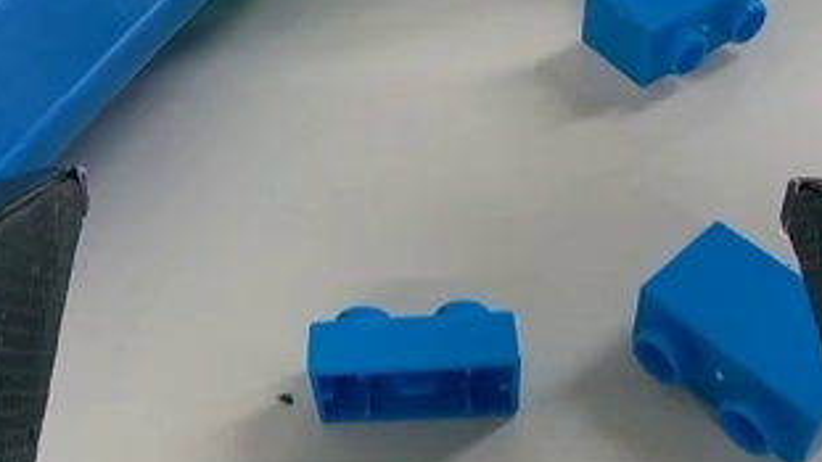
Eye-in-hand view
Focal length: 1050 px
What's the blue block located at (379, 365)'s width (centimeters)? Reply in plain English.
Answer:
1.6 cm wide.
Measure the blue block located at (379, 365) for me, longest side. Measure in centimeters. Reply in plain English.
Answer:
Somewhere around 3.2 cm.
